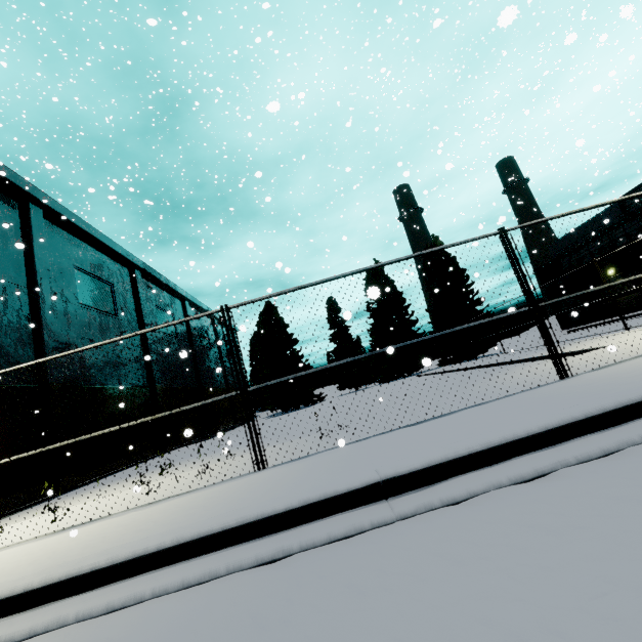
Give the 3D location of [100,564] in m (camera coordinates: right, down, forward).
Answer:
(-2.11, 2.35, 3.16)

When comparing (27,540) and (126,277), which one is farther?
(126,277)

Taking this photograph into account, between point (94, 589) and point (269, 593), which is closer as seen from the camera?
point (269, 593)

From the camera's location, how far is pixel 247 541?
125 inches

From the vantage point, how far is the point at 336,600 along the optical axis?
2043mm

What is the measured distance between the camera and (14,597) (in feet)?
10.2

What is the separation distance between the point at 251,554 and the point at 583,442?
327 cm

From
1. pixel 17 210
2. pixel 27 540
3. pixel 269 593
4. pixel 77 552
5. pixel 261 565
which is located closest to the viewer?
pixel 269 593

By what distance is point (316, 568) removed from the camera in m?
2.47

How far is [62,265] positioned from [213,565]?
75.3 ft

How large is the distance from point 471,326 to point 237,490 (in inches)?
188

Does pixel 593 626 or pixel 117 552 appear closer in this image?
pixel 593 626

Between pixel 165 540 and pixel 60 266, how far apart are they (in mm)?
22131

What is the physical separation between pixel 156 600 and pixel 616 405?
4.70m

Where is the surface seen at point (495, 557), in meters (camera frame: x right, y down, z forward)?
(1.07, 1.46, 2.00)

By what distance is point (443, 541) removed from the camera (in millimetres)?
2336

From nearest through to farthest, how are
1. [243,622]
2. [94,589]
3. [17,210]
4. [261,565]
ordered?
[243,622]
[261,565]
[94,589]
[17,210]

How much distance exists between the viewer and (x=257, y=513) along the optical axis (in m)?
3.24

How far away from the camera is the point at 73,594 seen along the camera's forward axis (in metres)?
3.11

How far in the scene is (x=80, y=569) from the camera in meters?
3.16

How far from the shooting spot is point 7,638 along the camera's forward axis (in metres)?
2.70

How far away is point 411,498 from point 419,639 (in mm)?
1559

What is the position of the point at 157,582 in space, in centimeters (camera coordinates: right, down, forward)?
(-142, 227, 285)
